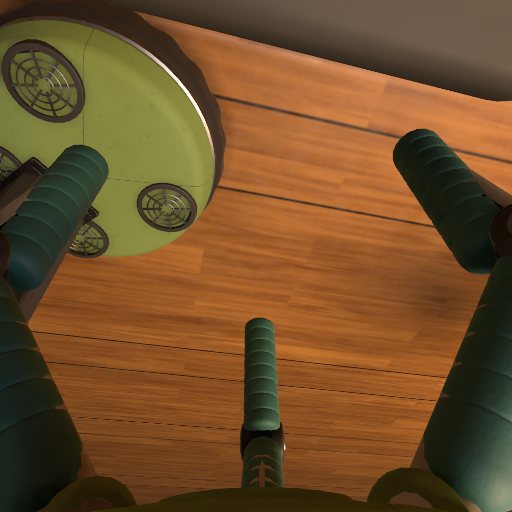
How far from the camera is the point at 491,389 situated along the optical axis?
5.3cm

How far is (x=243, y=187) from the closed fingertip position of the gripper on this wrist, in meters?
0.962

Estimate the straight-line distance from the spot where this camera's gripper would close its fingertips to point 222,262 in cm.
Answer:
116.4

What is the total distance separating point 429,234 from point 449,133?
361 mm

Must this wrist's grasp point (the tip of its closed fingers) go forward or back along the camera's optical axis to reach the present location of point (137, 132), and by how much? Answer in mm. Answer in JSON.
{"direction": "forward", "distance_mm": 573}

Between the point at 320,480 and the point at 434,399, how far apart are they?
1655mm

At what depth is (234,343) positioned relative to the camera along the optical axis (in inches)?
64.88

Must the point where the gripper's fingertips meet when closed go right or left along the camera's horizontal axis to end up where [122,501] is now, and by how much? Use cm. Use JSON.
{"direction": "left", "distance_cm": 1.9}

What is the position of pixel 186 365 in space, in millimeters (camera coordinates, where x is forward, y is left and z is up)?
(1780, 347, -547)

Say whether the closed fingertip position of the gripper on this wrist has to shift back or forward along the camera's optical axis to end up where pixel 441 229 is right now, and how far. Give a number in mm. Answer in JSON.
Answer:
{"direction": "back", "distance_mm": 48}

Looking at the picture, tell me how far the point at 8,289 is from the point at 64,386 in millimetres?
2210

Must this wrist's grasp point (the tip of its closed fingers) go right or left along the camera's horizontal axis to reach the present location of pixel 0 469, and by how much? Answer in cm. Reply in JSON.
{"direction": "left", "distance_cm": 3.5}

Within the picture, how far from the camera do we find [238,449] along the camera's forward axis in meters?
2.603

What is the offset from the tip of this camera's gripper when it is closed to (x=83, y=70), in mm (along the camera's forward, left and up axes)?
(497, 303, 316)

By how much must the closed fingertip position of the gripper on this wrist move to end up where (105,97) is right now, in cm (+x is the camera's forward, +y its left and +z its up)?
(52.8, 27.7, 28.3)

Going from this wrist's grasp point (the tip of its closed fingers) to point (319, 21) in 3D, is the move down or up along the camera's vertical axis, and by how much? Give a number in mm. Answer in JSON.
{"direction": "up", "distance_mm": 32}

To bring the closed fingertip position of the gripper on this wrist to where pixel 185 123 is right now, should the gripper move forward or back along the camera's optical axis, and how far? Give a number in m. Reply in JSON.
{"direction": "forward", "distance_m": 0.577}

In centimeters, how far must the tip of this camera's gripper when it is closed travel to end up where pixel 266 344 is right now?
5.4

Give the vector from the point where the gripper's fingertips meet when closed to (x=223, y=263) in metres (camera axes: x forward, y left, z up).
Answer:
(1.161, 0.117, -0.037)

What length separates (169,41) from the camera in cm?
72.5
